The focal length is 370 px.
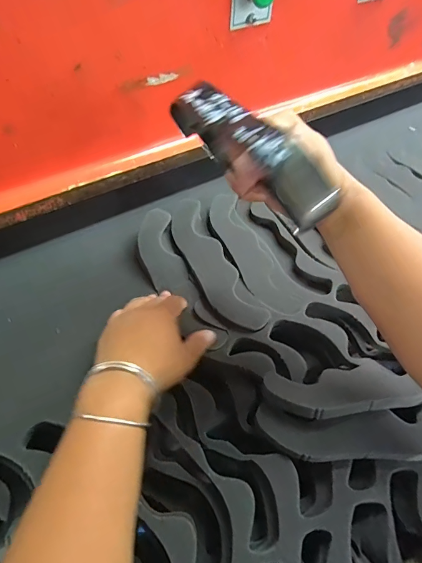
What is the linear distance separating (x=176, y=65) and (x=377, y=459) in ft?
1.57

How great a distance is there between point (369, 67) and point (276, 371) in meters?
0.54

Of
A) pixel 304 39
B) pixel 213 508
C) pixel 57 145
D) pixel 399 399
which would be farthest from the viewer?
pixel 304 39

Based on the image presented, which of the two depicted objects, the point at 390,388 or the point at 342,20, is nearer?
the point at 390,388

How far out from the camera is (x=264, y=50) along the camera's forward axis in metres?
0.48

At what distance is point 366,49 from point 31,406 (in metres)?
0.69

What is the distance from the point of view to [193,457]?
13.95 inches

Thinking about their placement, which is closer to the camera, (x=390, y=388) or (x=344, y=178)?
(x=344, y=178)

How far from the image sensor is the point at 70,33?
1.176ft

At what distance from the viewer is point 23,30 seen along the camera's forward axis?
33.4 cm

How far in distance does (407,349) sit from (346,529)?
0.555 feet

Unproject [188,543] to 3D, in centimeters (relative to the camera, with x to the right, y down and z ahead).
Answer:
(-1.9, 22.3, 31.2)

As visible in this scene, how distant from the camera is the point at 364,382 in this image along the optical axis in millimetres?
388

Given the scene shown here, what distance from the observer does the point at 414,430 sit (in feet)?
1.22

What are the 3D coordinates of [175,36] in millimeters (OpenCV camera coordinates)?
(-40, -274, 411)

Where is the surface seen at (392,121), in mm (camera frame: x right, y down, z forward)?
(341, -301, 691)

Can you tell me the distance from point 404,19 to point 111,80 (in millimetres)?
478

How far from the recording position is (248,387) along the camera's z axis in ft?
1.30

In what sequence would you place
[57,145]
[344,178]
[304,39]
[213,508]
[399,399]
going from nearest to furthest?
[344,178]
[213,508]
[399,399]
[57,145]
[304,39]

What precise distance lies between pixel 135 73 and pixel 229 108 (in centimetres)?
18.3

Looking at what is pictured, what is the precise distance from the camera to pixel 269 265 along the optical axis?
48.1 cm

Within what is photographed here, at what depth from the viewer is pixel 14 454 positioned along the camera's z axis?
34.6cm
